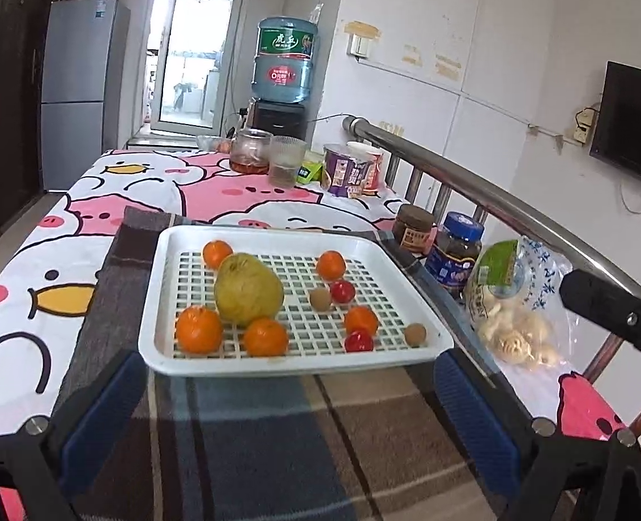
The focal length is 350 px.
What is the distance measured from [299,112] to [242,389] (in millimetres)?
1327

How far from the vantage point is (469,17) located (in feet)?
3.99

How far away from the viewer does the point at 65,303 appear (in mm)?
316

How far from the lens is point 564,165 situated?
140.5 cm

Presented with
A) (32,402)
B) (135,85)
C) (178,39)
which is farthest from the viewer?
(178,39)

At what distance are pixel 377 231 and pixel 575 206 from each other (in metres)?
1.37

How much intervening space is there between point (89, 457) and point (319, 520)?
0.656ft

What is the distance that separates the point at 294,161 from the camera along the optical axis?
788 millimetres

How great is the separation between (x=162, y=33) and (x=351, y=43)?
230.6cm

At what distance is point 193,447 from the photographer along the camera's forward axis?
0.23 meters

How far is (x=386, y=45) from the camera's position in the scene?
122.9 cm

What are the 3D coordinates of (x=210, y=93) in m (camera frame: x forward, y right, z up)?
(2.897, -1.016, 1.577)

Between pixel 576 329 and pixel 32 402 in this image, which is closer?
pixel 32 402

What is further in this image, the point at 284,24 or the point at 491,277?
the point at 284,24

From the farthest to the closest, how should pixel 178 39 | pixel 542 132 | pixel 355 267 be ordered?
pixel 178 39, pixel 542 132, pixel 355 267

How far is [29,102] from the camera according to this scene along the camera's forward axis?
5.156 feet

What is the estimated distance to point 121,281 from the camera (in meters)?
0.37

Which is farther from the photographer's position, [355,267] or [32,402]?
[355,267]

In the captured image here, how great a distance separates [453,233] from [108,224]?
536 millimetres

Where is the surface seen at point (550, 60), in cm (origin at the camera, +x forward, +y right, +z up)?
(135.5, 128.5, 105.7)

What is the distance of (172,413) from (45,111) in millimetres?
2544

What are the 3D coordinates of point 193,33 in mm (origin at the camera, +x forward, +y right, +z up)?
(2534, -1114, 2085)

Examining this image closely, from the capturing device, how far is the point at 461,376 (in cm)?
9.4
